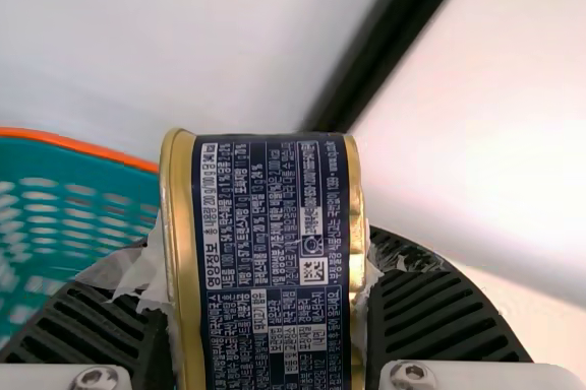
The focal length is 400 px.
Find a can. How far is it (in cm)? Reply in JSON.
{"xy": [264, 210], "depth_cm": 9.4}
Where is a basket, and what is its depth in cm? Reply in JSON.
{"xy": [57, 207], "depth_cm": 38.7}
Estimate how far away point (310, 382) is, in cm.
10.0
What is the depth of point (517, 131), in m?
0.45
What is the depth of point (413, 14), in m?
0.32
